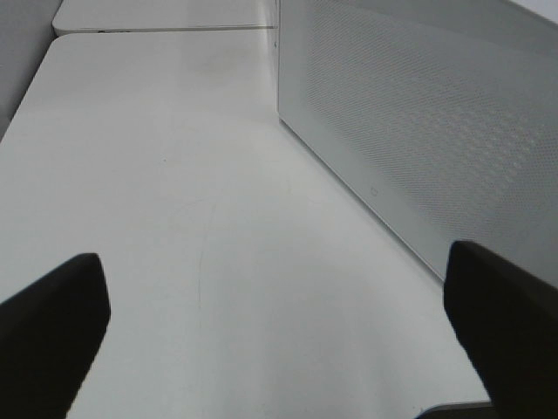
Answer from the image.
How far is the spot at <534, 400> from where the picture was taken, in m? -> 0.087 m
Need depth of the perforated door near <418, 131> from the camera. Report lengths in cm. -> 34.4 cm
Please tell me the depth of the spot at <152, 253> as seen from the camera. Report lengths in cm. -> 42.2 cm
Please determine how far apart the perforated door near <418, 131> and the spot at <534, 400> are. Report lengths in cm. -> 27.9 cm
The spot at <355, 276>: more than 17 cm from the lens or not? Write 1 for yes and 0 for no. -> 1
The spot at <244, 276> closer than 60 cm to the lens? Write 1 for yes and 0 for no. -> 1
